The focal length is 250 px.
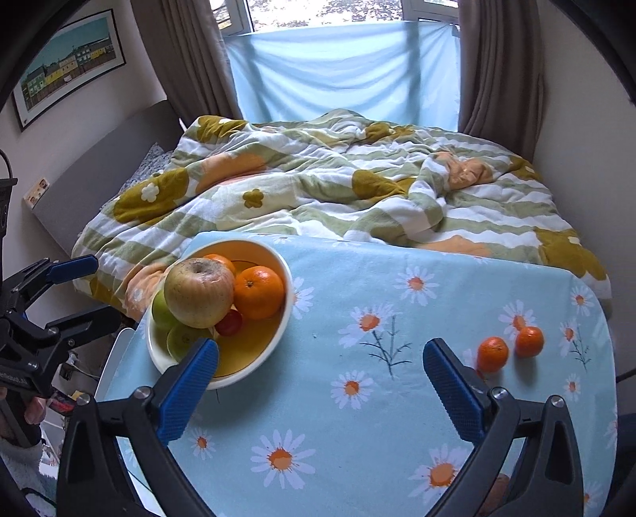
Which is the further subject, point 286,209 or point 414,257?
point 286,209

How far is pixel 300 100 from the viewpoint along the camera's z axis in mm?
1204

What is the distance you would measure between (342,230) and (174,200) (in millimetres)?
630

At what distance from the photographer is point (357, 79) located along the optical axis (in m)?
1.037

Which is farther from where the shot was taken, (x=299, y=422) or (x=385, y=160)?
(x=385, y=160)

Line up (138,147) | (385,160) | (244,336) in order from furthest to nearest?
(138,147) > (385,160) > (244,336)

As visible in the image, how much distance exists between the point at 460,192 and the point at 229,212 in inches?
28.59

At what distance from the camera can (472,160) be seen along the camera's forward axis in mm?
698

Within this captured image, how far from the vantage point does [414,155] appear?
768mm

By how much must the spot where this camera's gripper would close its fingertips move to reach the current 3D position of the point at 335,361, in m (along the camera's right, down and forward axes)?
(0.016, 0.055, 0.108)

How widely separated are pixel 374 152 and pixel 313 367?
87.0cm

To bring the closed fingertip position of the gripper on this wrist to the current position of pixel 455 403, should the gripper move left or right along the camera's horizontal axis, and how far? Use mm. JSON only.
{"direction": "right", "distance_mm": 52}

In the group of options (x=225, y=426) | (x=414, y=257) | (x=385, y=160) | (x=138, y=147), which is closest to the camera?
(x=225, y=426)

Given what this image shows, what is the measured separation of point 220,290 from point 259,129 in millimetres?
904

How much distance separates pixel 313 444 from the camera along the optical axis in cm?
18.8

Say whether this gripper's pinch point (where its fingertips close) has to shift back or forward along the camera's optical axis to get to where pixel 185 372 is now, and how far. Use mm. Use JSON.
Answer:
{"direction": "back", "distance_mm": 50}

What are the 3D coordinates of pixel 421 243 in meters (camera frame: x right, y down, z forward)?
(0.240, -0.067, 0.536)

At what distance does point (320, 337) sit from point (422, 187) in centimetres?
52.8

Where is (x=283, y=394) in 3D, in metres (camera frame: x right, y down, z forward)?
(-0.035, 0.123, 0.222)

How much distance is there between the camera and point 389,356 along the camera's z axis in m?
0.232

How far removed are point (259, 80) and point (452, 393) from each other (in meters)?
1.656

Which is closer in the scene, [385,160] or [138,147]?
[385,160]

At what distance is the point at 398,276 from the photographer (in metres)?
0.287

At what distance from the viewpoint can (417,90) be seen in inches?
39.44

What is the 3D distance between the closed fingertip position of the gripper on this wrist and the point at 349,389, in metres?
0.121

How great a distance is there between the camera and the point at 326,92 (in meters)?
1.135

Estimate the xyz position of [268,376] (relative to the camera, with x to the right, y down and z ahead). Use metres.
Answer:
(-0.053, 0.110, 0.236)
